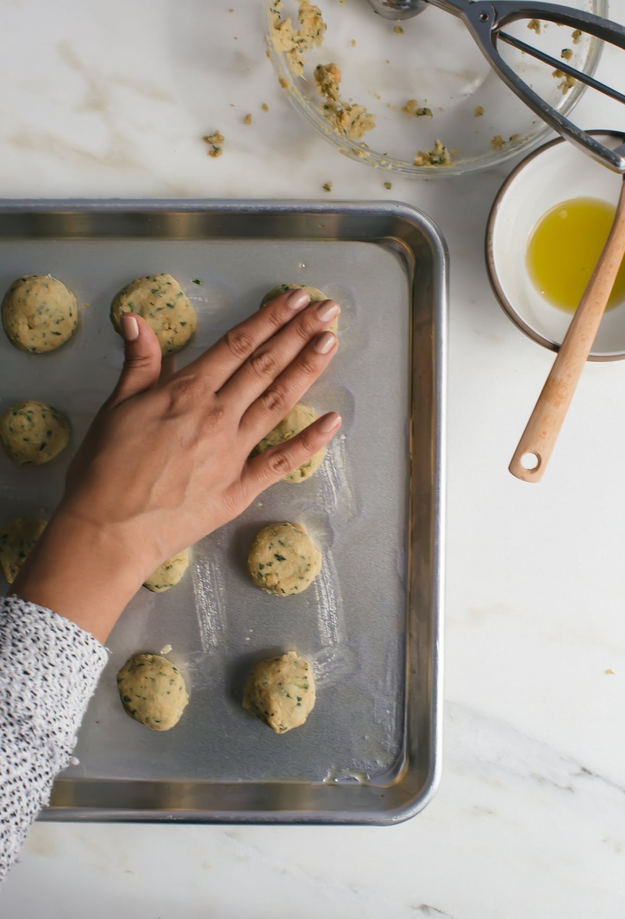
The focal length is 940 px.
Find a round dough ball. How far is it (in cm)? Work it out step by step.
Position in the image: (157, 310)
Edge pixels: (123, 288), (193, 332)
Size in the image = sqrt((193 - 123)^2 + (332 - 288)^2) = 83 px
Physical size: about 4.4 cm
Distance = focal length * physical size / size in the image = 940 * 4.4 / 83 = 49.8 cm
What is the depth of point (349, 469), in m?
0.520
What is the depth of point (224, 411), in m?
0.465
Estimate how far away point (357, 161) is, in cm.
52.5
